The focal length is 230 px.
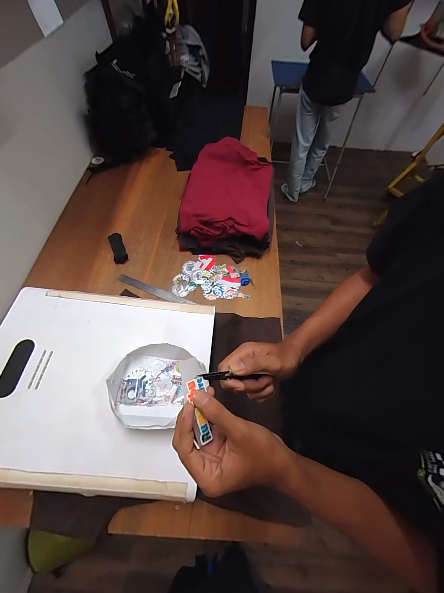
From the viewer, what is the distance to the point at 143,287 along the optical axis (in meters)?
0.811

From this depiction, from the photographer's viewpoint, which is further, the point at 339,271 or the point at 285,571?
the point at 339,271

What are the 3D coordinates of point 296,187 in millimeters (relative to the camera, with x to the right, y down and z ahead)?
(676, -988, 2125)

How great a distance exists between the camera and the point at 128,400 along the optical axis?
0.480m

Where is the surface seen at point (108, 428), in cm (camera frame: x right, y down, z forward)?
(-22.7, 26.4, 46.7)

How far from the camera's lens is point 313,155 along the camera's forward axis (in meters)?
2.013

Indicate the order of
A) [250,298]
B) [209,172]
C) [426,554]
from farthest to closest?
[209,172]
[250,298]
[426,554]

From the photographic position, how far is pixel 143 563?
1.082m

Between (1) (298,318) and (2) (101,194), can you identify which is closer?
(2) (101,194)

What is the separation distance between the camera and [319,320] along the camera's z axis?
38.7cm

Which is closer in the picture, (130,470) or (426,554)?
(426,554)

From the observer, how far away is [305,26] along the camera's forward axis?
138.8 centimetres

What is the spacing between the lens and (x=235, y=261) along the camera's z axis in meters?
0.887

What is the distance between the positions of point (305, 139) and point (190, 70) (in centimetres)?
93.5

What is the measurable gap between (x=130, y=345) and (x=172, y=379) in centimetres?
13.4

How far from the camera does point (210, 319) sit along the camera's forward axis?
59.7 centimetres

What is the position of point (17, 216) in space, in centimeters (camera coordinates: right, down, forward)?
(-71.7, -28.0, 82.0)

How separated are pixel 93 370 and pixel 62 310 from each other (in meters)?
0.177

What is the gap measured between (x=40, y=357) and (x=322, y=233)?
2.139 meters

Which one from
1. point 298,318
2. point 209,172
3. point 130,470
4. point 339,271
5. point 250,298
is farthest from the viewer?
point 339,271

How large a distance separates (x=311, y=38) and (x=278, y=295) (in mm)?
1701

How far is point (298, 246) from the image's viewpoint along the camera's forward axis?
6.460 ft

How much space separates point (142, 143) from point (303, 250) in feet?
4.606
